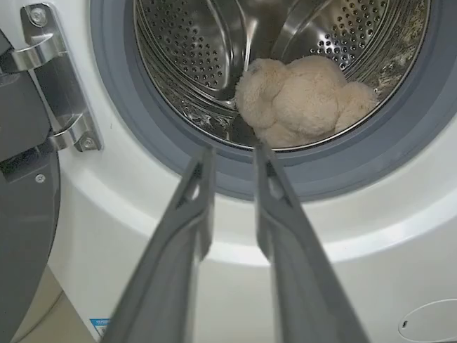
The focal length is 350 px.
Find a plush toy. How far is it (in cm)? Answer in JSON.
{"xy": [298, 101], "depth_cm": 47.2}
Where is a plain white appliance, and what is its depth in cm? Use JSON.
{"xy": [439, 214], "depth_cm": 37.0}
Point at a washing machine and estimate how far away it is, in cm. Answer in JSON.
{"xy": [36, 27], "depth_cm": 28.4}
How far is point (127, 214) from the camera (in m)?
0.380
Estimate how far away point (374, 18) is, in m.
0.632
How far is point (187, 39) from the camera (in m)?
0.643
